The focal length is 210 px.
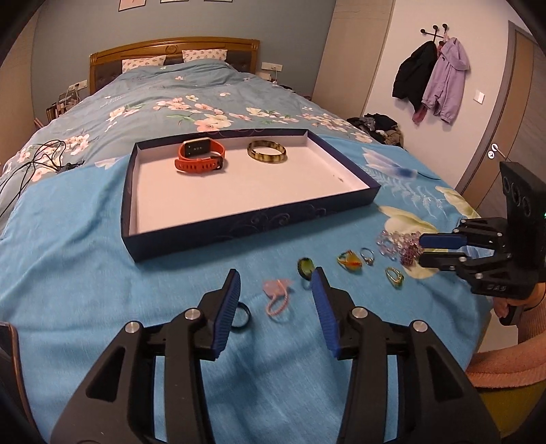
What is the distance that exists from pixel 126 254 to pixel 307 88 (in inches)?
111.59

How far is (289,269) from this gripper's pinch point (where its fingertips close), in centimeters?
4.8

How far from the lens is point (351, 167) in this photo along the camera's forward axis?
29.3 centimetres

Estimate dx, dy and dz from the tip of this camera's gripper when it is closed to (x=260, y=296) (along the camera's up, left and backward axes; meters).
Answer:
(-0.023, 0.011, -0.023)

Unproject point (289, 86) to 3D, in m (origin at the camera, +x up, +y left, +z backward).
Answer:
(1.652, -0.176, -2.231)

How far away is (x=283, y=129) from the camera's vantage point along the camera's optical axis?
1.130 feet

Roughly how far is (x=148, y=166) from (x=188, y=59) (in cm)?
191.5

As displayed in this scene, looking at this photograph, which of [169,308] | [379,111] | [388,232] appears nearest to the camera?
[169,308]

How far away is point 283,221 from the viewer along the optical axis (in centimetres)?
20.5

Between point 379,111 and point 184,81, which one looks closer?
point 184,81

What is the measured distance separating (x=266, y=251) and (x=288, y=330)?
73 millimetres

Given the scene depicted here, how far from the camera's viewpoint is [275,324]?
0.14 meters

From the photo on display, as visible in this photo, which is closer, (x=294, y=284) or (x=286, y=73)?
(x=294, y=284)

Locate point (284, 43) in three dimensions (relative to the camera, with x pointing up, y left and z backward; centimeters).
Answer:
(200.7, -10.3, -176.2)

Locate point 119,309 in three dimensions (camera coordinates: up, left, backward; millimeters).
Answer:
(-67, 117, -115)

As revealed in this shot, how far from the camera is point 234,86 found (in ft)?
3.68

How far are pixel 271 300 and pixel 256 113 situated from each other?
0.85 metres

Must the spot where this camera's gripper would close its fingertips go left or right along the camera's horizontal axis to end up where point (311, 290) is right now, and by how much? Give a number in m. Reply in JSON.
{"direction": "right", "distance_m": 0.030}

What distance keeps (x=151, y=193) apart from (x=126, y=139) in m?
0.33

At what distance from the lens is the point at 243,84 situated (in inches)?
49.18

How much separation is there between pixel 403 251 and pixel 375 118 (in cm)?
173.2

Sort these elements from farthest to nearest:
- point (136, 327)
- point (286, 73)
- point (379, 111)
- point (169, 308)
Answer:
1. point (286, 73)
2. point (379, 111)
3. point (169, 308)
4. point (136, 327)

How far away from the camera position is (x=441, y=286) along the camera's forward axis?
0.18 metres

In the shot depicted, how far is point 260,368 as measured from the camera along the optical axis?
0.367 ft

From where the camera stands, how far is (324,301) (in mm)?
91

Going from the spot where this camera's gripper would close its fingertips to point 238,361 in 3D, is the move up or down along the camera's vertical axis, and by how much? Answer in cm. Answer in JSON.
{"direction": "down", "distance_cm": 5.7}

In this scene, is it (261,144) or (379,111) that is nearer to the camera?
(261,144)
